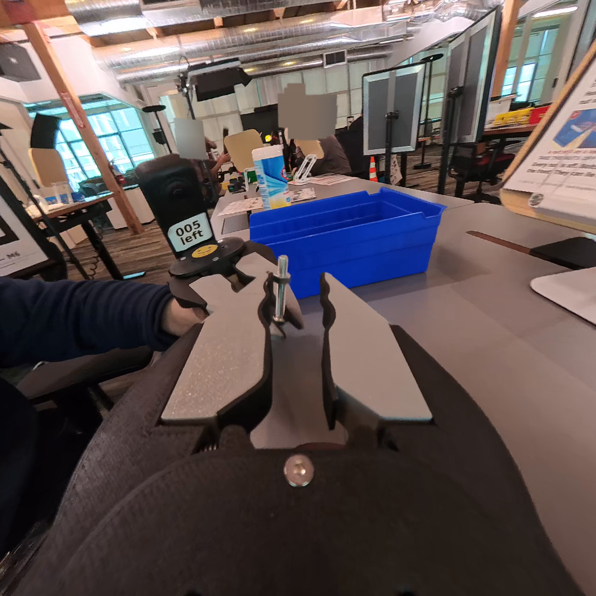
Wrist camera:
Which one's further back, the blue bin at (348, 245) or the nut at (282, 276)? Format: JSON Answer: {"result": "blue bin"}
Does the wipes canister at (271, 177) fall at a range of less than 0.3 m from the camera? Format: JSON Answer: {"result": false}
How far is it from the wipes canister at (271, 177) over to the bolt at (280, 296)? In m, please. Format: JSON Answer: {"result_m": 0.648}
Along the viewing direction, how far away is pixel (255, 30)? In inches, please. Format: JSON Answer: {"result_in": 182.2}
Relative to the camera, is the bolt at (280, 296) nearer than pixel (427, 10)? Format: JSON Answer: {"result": true}
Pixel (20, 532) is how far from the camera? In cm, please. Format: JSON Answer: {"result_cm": 24.1}
